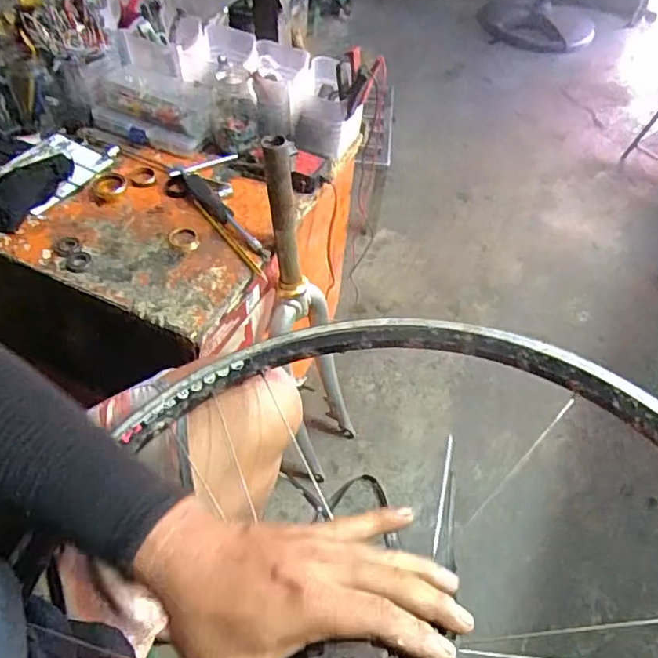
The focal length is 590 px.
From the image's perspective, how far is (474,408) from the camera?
1183mm

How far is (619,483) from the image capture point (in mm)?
1128

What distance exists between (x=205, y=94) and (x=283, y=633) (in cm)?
73.9

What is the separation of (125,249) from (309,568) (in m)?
0.520

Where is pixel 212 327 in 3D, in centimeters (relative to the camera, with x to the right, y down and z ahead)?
(-13.2, -0.2, 66.9)

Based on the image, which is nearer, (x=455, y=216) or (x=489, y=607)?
(x=489, y=607)

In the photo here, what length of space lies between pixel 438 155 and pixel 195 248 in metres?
1.211

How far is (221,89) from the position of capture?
0.812m

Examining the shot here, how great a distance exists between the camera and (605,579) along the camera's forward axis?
944mm

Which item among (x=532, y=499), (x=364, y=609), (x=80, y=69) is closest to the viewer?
(x=364, y=609)

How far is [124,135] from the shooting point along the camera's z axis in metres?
0.854

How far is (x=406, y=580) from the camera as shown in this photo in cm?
34.1

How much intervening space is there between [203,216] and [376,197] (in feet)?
2.486

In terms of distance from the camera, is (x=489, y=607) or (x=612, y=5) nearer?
(x=489, y=607)

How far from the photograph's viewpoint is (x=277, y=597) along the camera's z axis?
0.316m

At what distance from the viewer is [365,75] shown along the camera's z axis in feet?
2.496

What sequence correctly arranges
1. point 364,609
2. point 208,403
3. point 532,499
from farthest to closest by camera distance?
point 532,499
point 208,403
point 364,609

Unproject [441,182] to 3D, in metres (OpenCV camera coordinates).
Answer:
(0.319, -0.415, 1.681)

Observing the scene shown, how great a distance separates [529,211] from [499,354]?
1.161 m

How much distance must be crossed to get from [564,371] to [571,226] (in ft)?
3.906

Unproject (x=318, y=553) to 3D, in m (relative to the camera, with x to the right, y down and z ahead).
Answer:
(-0.006, 0.132, 0.343)

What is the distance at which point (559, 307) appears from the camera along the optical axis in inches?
51.30
